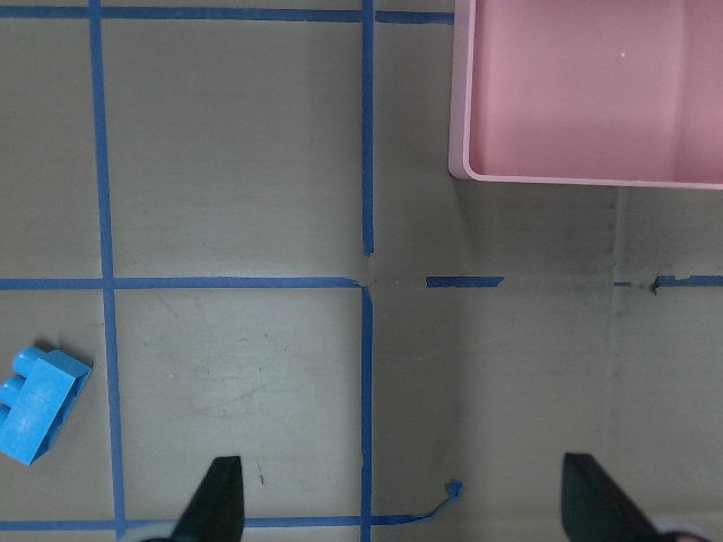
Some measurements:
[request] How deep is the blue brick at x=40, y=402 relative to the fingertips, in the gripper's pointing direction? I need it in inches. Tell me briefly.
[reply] Approx. 11.6 inches.
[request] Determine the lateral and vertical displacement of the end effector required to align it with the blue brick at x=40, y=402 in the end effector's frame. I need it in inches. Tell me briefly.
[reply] Move the gripper 12.0 inches left and 3.6 inches down.
